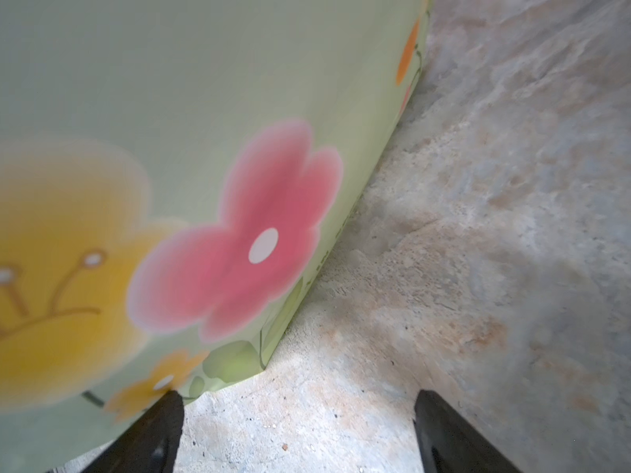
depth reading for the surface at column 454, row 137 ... 15.1 cm
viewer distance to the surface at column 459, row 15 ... 16.8 cm
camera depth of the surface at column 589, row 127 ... 12.5 cm
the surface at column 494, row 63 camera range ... 15.1 cm
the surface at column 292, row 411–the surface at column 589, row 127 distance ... 19.4 cm
